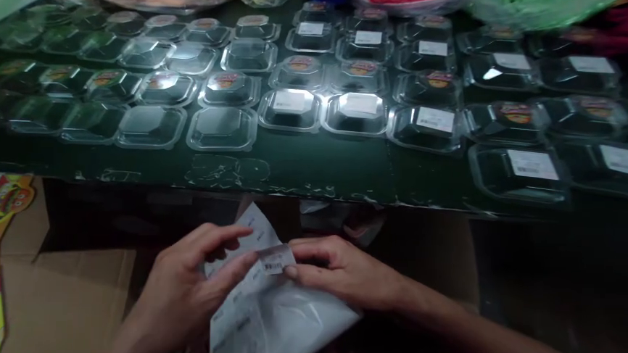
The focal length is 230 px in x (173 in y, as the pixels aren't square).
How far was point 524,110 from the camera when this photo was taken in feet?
1.002

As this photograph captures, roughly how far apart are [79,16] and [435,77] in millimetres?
630

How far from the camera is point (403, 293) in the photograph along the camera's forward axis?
237 mm

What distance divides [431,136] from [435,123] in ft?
0.092

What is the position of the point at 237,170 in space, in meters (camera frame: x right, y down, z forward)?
(-0.092, -0.008, 0.261)

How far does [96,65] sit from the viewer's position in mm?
284

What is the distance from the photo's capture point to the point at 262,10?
1.314ft

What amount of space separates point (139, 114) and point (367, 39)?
0.369m

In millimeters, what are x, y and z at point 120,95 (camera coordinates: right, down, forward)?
(-285, -156, 267)

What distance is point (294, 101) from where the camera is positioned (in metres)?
0.273

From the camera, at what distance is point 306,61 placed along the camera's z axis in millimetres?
298

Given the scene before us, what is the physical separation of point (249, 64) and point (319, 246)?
33.9 cm

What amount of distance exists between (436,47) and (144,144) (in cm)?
44.8

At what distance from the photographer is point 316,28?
326mm

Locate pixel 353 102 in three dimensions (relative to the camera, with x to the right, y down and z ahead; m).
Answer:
(0.048, -0.122, 0.280)

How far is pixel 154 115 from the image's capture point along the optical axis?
0.879 feet

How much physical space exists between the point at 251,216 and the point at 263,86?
10.46 inches

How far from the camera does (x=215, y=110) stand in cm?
28.0
